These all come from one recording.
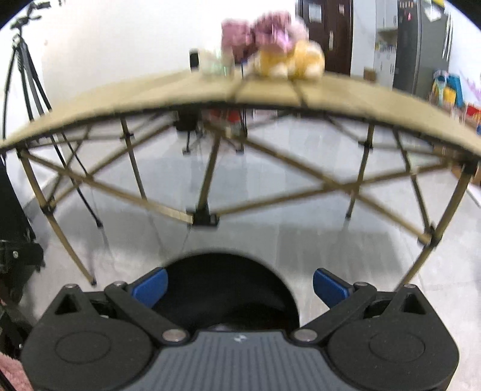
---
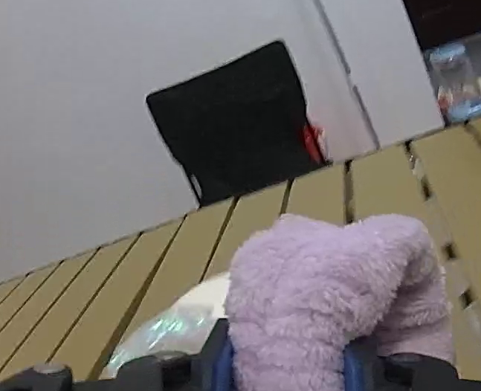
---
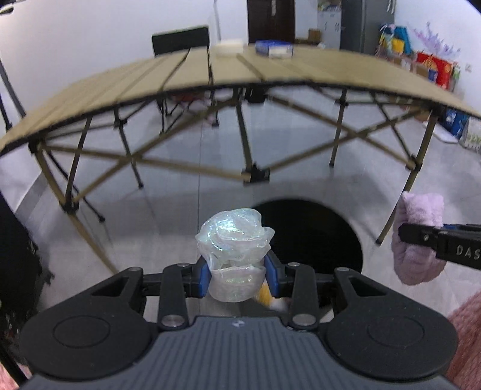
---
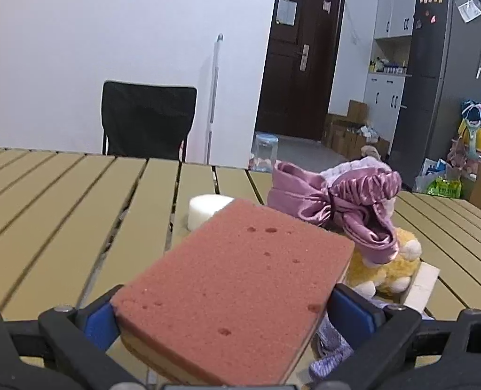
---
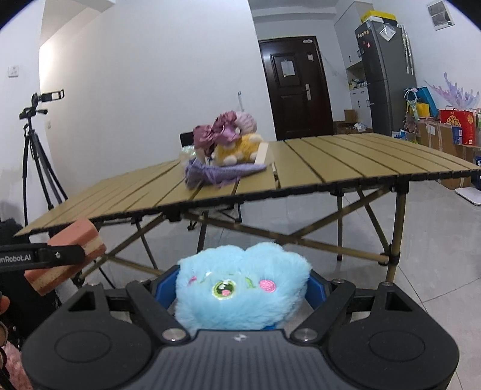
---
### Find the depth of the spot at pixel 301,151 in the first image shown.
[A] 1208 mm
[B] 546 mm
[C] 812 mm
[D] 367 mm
A

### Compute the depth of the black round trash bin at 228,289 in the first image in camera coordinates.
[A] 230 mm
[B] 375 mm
B

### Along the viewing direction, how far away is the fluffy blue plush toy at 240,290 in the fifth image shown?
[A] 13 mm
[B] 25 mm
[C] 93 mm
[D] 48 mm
C

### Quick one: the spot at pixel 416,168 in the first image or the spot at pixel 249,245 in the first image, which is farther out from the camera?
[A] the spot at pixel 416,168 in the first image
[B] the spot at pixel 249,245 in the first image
B

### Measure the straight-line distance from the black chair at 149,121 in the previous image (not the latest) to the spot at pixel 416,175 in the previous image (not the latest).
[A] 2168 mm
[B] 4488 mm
A

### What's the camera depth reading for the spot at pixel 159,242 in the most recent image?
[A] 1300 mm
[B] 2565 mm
A

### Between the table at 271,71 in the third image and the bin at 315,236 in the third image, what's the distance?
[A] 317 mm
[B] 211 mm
A

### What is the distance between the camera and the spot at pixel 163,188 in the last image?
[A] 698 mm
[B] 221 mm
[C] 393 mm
C

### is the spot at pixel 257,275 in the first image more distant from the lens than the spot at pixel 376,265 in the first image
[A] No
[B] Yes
A

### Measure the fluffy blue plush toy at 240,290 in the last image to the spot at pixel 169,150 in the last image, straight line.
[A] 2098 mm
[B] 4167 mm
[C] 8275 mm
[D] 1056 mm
A

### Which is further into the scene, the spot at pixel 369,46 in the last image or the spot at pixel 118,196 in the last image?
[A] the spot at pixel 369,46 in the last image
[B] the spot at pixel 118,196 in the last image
A

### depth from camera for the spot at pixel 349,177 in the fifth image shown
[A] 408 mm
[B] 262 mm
B

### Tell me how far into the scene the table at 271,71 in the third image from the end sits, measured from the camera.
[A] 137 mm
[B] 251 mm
B

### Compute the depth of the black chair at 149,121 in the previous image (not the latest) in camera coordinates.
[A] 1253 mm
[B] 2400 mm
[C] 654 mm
A

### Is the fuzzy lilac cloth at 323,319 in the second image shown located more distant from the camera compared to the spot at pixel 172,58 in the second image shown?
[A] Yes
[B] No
B

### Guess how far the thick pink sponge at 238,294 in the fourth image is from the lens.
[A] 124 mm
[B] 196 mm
A

